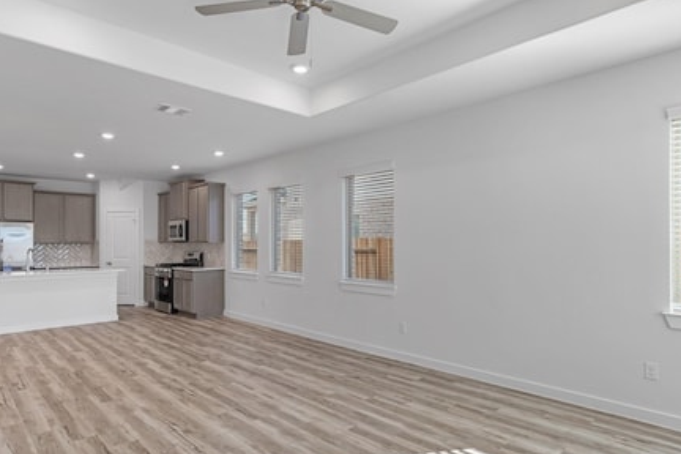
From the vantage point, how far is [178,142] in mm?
6132

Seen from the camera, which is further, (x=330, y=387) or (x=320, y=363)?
(x=320, y=363)

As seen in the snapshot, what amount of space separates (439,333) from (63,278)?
19.7 ft

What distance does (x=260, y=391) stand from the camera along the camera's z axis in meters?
4.03

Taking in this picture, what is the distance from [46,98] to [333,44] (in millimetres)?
2721

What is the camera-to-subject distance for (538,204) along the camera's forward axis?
12.9ft

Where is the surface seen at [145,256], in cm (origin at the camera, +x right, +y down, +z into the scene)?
(-415, 62, 980)

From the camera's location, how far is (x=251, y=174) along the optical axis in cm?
759

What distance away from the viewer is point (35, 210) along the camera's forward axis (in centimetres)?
926

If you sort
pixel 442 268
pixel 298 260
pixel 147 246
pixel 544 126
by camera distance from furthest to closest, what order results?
pixel 147 246 > pixel 298 260 > pixel 442 268 > pixel 544 126

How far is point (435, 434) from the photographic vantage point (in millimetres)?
3126

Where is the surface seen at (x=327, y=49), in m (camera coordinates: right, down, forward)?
(-0.11, -1.50, 3.86)

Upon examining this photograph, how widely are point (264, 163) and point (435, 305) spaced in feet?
12.7

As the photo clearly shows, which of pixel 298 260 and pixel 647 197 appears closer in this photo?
pixel 647 197

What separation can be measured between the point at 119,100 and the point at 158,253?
6.19 m

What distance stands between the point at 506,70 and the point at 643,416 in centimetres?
277

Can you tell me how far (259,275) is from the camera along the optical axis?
7324 millimetres

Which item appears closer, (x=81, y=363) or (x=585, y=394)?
(x=585, y=394)

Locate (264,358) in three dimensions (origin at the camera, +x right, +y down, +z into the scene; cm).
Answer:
(-86, 150, 518)

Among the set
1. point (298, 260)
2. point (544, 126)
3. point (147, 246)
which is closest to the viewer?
point (544, 126)

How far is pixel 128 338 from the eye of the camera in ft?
21.0

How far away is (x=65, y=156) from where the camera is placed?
7190 mm

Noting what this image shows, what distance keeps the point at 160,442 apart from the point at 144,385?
137 centimetres
